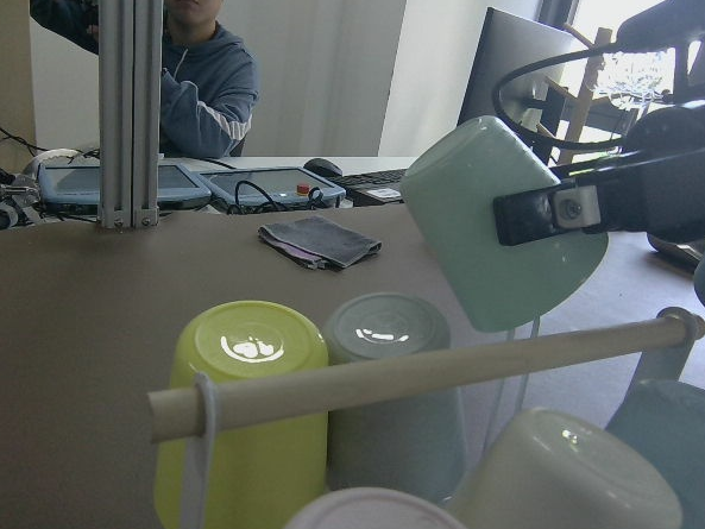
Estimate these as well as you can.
Input: Guess how far the point at 627,344 is from the lens. Report lengths in cm.
Output: 23.7 cm
Input: How far is the point at 479,161 from where the picture was taken? Report lengths in cm.
Output: 26.1 cm
Input: Could you estimate how far the point at 358,258 is from the camera? Report lengths in cm.
Output: 70.8 cm
Input: depth from camera for the point at 174,230
Report lengths in cm.
Output: 70.8 cm
Input: How far from the camera would you say the point at 609,402 is? Report lengths in cm.
Output: 50.5 cm
Input: Give me the depth of the point at 419,517. Report lengths in cm.
Output: 14.2 cm
